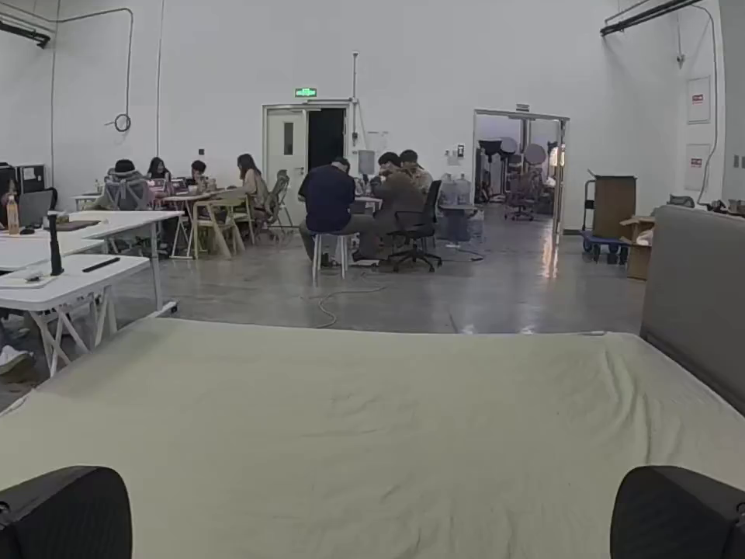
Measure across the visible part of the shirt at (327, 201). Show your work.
True size ~ 62.9 cm
Endpoints: (327, 164), (327, 232)
Size in the image = 232 - 164 = 68 px
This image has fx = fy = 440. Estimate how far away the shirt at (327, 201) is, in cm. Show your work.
Distance = focal length * true size / size in the image = 440 * 62.9 / 68 = 407.0 cm
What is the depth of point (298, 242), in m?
6.103
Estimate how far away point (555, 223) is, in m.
7.317
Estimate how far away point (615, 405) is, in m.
1.024
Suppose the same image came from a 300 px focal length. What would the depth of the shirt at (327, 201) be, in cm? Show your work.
Distance = focal length * true size / size in the image = 300 * 62.9 / 68 = 277.5 cm
